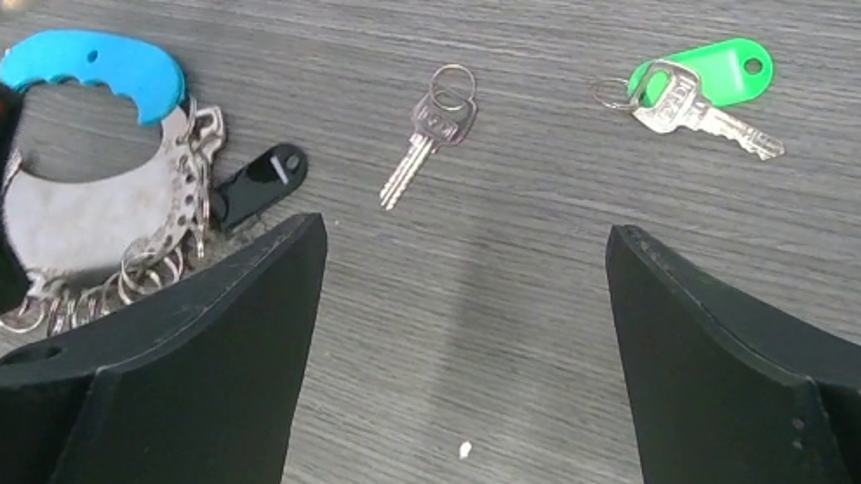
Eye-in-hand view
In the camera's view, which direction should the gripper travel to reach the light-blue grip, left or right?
left

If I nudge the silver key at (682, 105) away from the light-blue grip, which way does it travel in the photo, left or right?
right

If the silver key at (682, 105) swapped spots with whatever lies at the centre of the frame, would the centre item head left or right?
right

